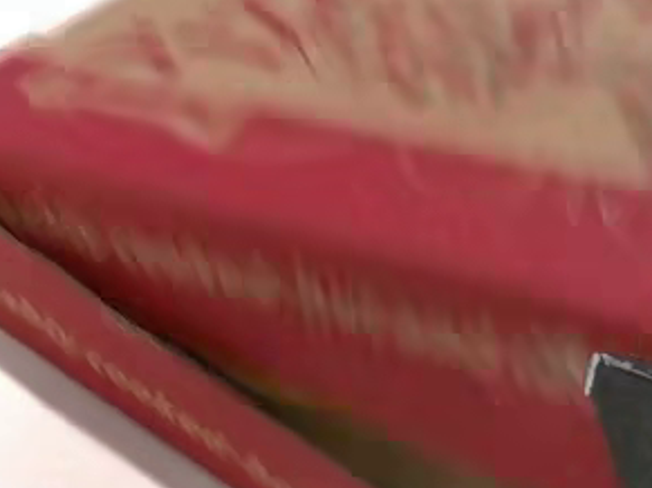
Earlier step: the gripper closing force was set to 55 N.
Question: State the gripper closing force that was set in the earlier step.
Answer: The gripper closing force was set to 55 N.

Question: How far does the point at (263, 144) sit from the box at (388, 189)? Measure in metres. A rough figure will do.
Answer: 0.03 metres

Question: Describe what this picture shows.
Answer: It's a blurred close view of a red and tan package, possibly a box, with pale lettering on its side, a dark gap along a lower red edge, a pale surface at the lower left and a dark grey piece, probably a gripper finger, at the right edge.

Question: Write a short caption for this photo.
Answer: A blurry close-up of a red and tan package with faded lettering along its side.

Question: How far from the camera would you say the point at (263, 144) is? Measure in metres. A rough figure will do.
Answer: 0.20 metres

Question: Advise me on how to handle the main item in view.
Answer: Grip it gently and steadily, since it looks like it's packaging that could crease or be crushed.

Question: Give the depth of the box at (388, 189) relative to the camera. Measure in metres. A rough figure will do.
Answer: 0.18 metres

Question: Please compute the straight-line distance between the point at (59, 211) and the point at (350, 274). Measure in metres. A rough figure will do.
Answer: 0.07 metres

